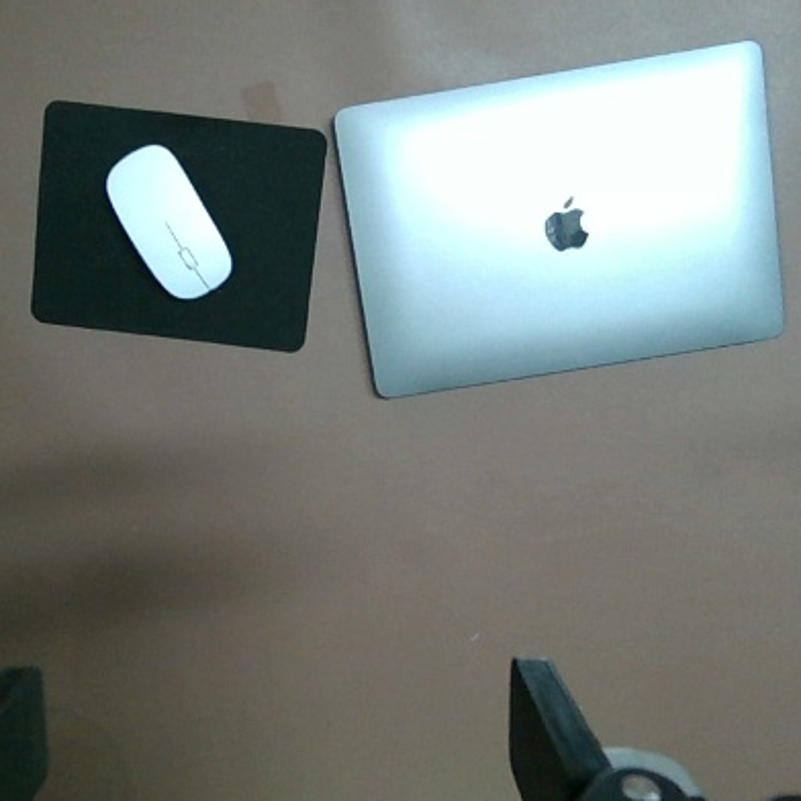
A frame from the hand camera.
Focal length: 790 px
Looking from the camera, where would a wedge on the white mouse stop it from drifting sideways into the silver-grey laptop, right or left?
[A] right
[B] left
[A] right
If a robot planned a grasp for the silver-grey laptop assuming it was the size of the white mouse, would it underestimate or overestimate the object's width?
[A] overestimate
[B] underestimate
[B] underestimate
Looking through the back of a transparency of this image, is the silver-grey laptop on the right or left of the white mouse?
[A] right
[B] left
[B] left
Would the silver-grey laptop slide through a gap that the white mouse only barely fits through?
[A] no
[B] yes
[A] no
